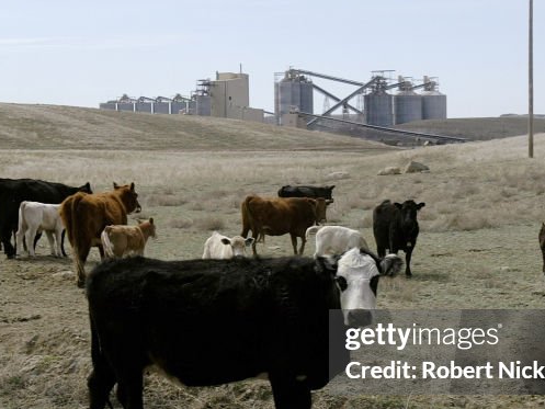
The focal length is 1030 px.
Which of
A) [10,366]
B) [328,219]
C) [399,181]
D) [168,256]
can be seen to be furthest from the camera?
[399,181]

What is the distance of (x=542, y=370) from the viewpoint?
1088cm

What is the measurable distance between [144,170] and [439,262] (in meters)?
37.8

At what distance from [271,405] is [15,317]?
16.0 feet

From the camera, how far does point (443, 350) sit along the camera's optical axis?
11731 millimetres

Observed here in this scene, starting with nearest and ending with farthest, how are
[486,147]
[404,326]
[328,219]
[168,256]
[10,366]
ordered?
[10,366]
[404,326]
[168,256]
[328,219]
[486,147]

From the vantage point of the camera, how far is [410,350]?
38.3ft

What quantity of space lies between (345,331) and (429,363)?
3383 mm

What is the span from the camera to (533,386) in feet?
34.1

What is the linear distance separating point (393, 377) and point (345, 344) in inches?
102

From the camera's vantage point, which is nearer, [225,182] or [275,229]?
[275,229]

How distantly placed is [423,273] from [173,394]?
873 centimetres

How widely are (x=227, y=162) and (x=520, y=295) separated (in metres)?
52.5

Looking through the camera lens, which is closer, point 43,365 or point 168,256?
point 43,365

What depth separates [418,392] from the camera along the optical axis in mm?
10042

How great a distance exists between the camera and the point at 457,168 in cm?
4862

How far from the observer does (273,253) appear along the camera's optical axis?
67.3ft

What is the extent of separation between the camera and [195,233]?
24.5m

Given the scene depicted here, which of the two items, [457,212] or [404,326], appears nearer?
[404,326]

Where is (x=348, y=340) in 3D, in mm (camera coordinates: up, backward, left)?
(-1062, -8059, -589)

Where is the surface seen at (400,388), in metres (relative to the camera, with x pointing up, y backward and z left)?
(-1.80, -10.08, -1.25)

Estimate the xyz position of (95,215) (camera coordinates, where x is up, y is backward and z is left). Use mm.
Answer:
(-182, -16980, 2932)

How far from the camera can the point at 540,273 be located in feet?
57.2
